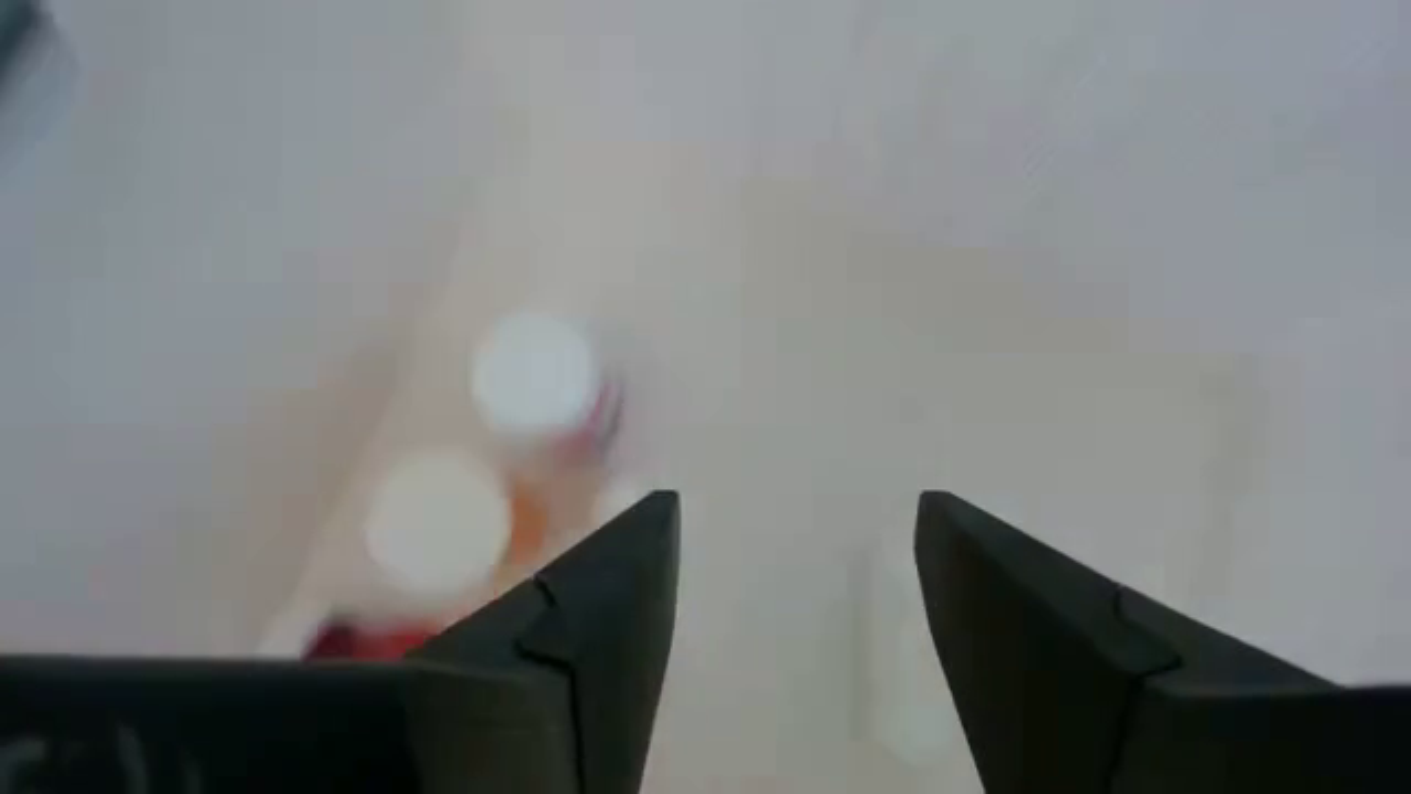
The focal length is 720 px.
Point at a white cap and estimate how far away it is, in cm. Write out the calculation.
Pixel: (437, 517)
Opposite edges: (405, 590), (471, 460)
Size in pixels = √((471 − 405)² + (590 − 460)²) = 146 px
Actual size ≈ 4.4 cm
Depth = focal length × actual size ÷ size in pixels = 720 × 4.4 ÷ 146 = 21.7 cm
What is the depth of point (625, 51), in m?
0.334
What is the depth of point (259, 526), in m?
0.282
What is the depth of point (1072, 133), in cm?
33.1
